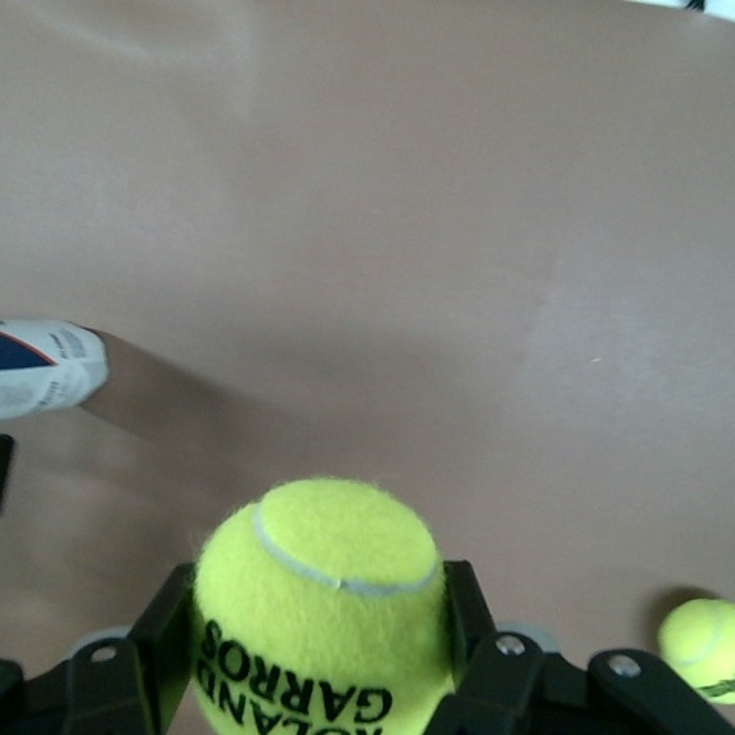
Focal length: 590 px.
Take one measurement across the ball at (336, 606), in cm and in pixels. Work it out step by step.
Actual span ≈ 5.6 cm
Edge pixels: (195, 606), (449, 606)
Span in pixels = 449 − 195 = 254 px
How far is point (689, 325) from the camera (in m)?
0.446
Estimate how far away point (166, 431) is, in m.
0.527
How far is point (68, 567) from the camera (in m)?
0.551
